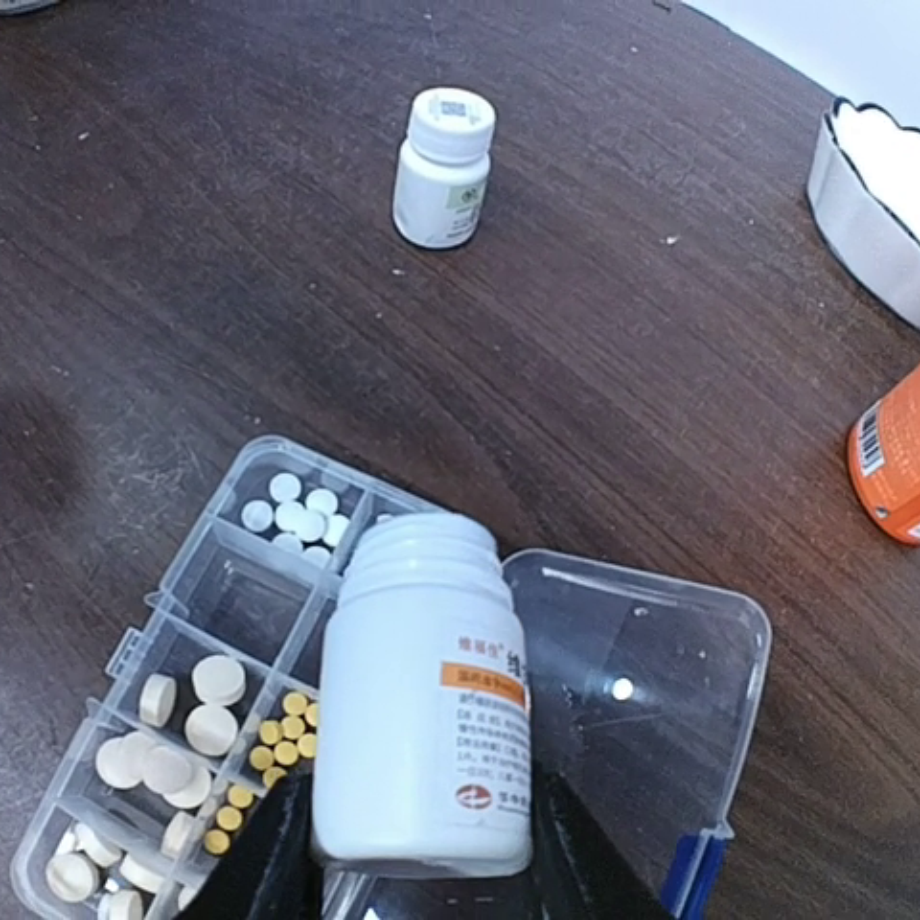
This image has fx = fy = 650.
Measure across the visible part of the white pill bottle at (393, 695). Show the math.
Physical span ≈ 3.0 cm
Edges: (321, 695), (528, 695)
Apparent span = 528 − 321 = 207 px
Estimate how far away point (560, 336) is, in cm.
20.4
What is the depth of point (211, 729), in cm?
13.4
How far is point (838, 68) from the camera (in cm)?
34.9
